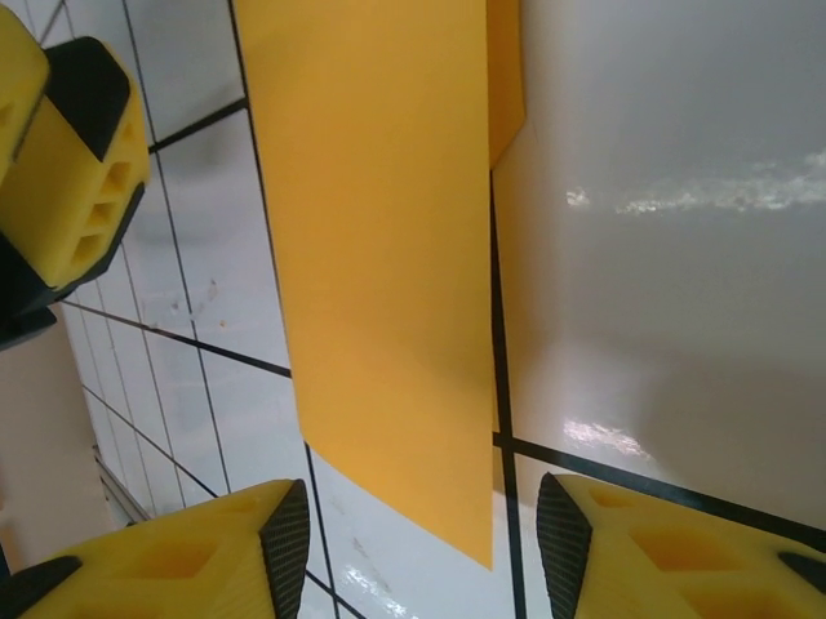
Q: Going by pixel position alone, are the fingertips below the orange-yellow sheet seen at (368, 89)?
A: Yes.
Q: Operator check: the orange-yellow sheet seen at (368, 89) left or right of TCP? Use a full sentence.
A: Compared with the jaws, the orange-yellow sheet seen at (368, 89) is off to the left.
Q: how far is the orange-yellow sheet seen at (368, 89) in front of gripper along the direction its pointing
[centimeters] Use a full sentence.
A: The axial distance from the jaws to the orange-yellow sheet seen at (368, 89) is 6.9 cm.
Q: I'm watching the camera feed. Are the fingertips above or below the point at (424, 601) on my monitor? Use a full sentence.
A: In the 2D image, the fingertips are above the point at (424, 601).
